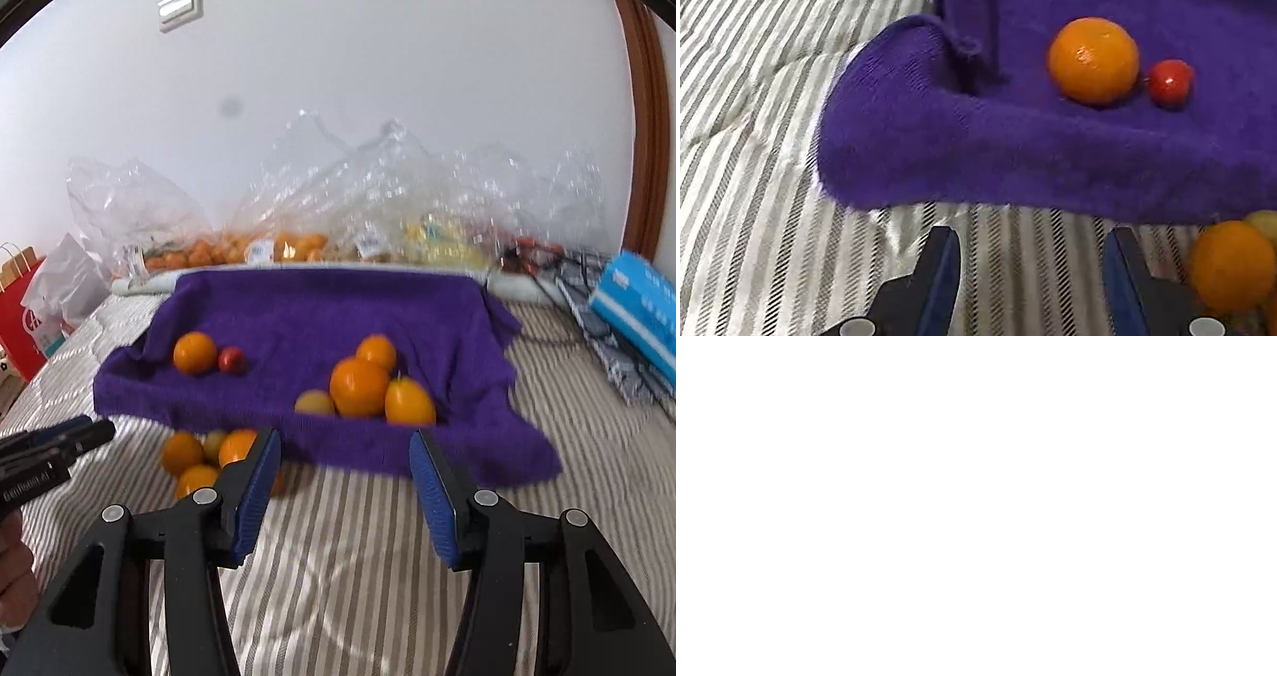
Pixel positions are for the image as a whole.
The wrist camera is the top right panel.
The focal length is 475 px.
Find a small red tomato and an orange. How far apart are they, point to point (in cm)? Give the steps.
Small red tomato: at (1170, 84), depth ≈ 21.7 cm
Orange: at (1093, 61), depth ≈ 20.0 cm
Gap in the image plane ≈ 4.0 cm
Depth gap = 21.7 - 20.0 = 1.7 cm
Distance = sqrt(gap in the image plane^2 + depth gap^2) = sqrt(4.0^2 + 1.7^2) = 4.3 cm
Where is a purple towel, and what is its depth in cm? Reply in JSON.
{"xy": [1193, 16], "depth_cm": 31.0}
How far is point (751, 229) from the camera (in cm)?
13.9
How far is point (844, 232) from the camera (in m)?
0.15
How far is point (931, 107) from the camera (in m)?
0.15
